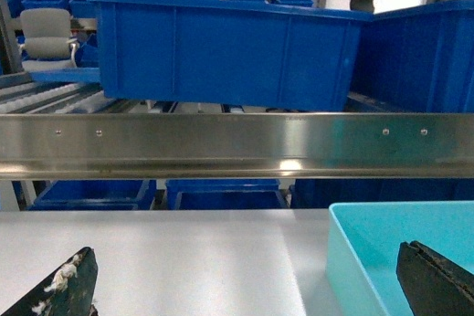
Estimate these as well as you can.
For the next grasp on the bin seen at (355, 279), shift left or shift right?
A) right B) left
Answer: A
Based on the wrist camera, what up or down move of the end effector aligns it with the bin seen at (355, 279)?
A) 21.0 cm down B) 21.0 cm up
Answer: A
How far ahead of the fingertips, along the approach axis, is the bin seen at (355, 279)?
A) 6.5 cm B) 32.5 cm C) 19.0 cm D) 11.1 cm
Answer: C
